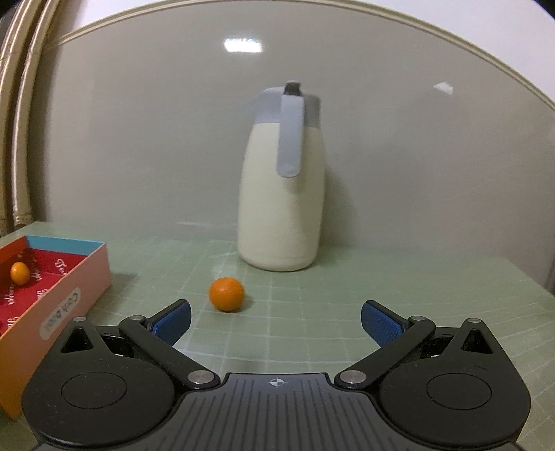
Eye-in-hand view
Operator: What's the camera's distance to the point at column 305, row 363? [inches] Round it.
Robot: It's 8 inches away.
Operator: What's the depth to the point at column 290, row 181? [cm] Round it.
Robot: I'd estimate 32 centimeters.
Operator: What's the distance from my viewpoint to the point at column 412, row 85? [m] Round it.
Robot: About 0.41 meters.
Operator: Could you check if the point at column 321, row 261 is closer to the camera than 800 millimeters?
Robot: Yes
